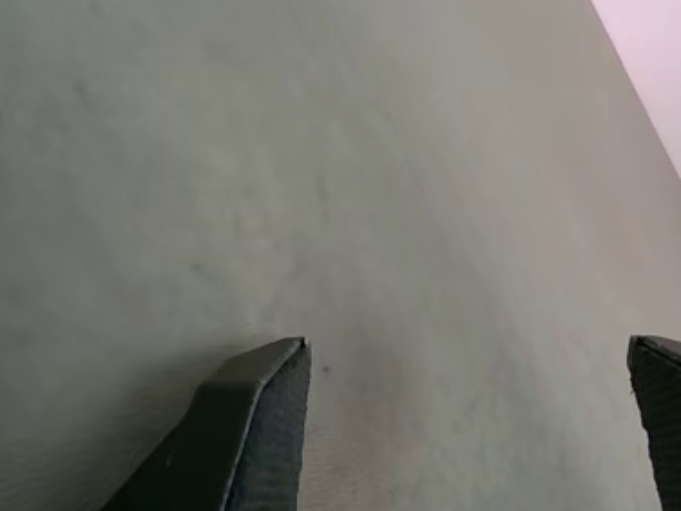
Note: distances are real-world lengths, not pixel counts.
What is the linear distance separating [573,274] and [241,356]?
20.0cm

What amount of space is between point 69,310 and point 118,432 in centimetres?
1.6

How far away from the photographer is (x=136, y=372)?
9.4 cm

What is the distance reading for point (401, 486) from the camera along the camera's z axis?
0.424ft

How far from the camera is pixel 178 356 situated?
10.1 centimetres

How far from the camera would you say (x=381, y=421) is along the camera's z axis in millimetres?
132

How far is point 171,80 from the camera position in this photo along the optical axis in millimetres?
123

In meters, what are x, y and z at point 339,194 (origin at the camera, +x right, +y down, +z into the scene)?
(0.000, -0.013, 0.152)

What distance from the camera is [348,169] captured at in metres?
0.161

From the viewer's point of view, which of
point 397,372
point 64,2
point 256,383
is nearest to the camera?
point 256,383

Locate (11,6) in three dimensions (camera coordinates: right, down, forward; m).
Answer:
(-0.045, -0.034, 0.103)

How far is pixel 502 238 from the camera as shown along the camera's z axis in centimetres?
22.6

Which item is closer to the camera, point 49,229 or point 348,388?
point 49,229

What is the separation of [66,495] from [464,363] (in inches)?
4.28

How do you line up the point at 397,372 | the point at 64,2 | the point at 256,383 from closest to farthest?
the point at 256,383 < the point at 64,2 < the point at 397,372

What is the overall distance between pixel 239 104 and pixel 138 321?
0.054 metres

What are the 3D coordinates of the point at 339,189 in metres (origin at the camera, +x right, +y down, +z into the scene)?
(0.000, -0.014, 0.153)

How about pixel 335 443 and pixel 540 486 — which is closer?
pixel 335 443

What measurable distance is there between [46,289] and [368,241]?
0.078m

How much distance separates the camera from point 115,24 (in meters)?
0.117

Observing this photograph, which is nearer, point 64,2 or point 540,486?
point 64,2

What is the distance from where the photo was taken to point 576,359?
0.236 metres

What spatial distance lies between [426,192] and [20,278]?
123 millimetres
